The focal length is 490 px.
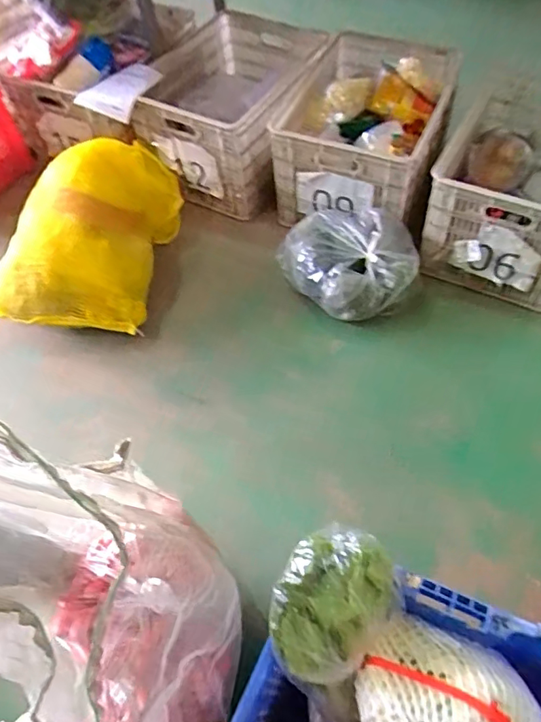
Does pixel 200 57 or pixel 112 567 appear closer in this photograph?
pixel 112 567

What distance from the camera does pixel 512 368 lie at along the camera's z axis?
1.103 meters

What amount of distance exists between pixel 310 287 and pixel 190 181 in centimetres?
54.2

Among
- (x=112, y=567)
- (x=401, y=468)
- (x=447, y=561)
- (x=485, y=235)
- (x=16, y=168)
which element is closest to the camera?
(x=112, y=567)

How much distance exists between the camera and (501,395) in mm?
1060

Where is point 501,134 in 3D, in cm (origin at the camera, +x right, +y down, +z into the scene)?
(56.4, -54.2, 123.2)

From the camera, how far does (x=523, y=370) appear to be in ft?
3.571

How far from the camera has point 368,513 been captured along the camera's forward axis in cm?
99.9

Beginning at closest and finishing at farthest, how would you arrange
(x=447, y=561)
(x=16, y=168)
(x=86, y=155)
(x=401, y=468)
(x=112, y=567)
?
(x=112, y=567) → (x=447, y=561) → (x=401, y=468) → (x=86, y=155) → (x=16, y=168)

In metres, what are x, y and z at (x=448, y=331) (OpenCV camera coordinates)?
(0.449, -0.069, 1.218)

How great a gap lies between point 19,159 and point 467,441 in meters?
1.507

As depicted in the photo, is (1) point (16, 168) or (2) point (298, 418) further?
(1) point (16, 168)

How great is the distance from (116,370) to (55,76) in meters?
0.821

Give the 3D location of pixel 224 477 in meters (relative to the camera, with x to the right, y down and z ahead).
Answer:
(-0.101, 0.261, 1.069)

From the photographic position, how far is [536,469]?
3.141ft

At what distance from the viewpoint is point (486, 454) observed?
3.283 feet

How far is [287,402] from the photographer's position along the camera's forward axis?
1.124m

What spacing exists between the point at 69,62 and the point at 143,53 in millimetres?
231

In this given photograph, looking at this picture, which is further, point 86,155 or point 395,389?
point 86,155

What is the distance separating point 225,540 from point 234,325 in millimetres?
586

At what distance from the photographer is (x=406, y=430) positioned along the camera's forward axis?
1069 millimetres

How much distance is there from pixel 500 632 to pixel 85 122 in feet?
5.121

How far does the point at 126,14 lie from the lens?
149.8 cm
